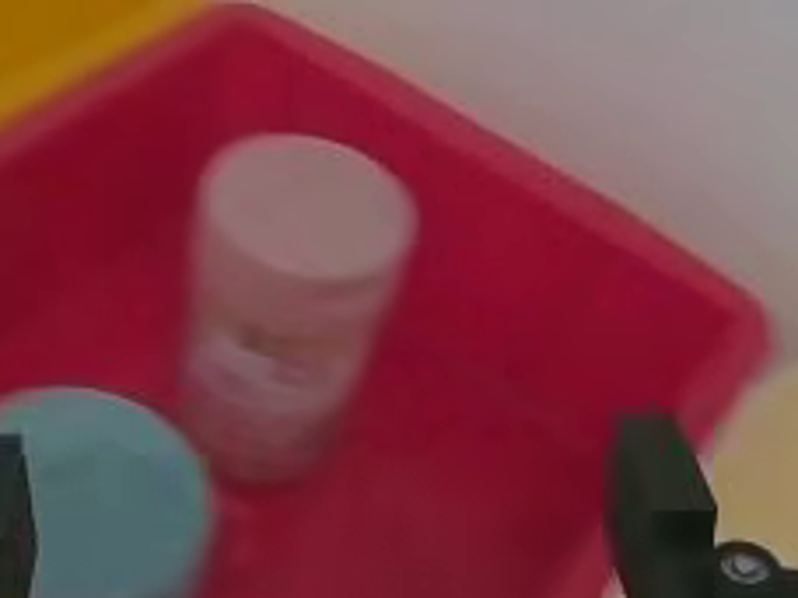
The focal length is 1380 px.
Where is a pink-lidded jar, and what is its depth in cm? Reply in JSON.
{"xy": [302, 218], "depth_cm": 31.1}
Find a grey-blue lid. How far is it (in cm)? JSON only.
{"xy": [120, 491], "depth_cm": 24.4}
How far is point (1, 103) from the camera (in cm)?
33.9
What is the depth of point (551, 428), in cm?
38.1
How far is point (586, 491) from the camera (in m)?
0.368
